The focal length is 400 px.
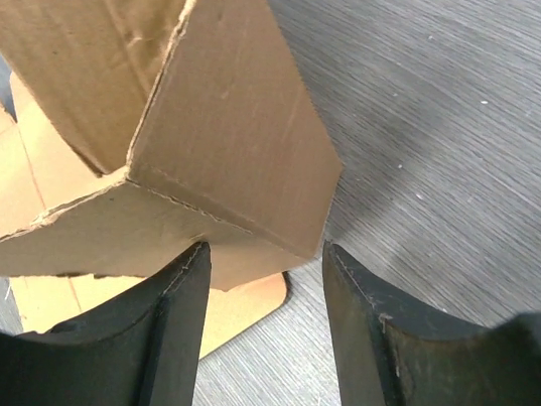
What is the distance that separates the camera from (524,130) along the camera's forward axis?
0.213 meters

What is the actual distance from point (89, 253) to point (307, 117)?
105mm

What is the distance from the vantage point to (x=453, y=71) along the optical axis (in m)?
0.233

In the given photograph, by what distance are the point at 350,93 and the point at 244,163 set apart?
0.502 ft

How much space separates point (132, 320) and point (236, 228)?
65 mm

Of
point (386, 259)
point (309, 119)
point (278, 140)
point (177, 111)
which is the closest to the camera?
point (177, 111)

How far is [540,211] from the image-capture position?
20.4 centimetres

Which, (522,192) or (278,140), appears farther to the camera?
(522,192)

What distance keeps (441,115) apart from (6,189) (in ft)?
1.327

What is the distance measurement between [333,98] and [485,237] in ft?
0.411

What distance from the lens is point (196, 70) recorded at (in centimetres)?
9.7

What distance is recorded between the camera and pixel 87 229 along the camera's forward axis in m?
0.107

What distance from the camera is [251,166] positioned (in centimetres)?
13.6

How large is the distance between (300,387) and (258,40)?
0.203 m

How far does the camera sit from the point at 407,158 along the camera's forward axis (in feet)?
0.776

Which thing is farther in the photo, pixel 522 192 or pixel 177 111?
pixel 522 192

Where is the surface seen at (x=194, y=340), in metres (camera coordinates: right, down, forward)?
(-0.023, 0.041, 0.119)

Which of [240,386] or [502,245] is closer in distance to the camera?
[502,245]

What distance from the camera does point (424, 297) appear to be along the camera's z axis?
22.0 centimetres

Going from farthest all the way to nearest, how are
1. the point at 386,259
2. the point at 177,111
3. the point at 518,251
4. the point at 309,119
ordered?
the point at 386,259 > the point at 518,251 > the point at 309,119 > the point at 177,111

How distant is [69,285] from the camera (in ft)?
1.105

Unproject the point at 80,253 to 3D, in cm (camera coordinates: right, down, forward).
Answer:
(-6.1, 1.6, 12.6)

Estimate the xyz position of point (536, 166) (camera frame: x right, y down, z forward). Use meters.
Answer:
(0.141, -0.019, 0.208)
